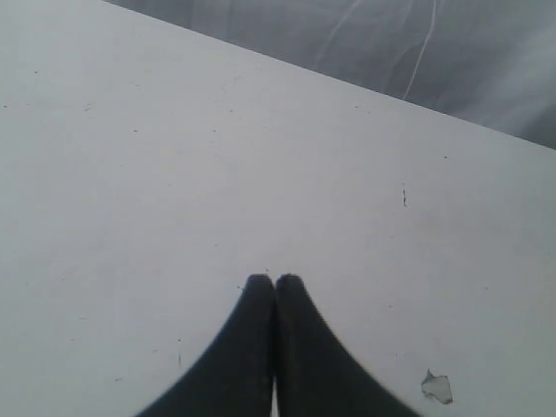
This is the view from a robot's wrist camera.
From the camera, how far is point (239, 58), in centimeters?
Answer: ~67.7 cm
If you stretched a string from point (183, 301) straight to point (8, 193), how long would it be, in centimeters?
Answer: ~15.9 cm
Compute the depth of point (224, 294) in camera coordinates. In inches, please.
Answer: ~13.3 in
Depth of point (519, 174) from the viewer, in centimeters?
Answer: ~61.8 cm
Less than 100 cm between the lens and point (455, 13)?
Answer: yep
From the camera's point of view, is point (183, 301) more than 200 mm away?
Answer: yep
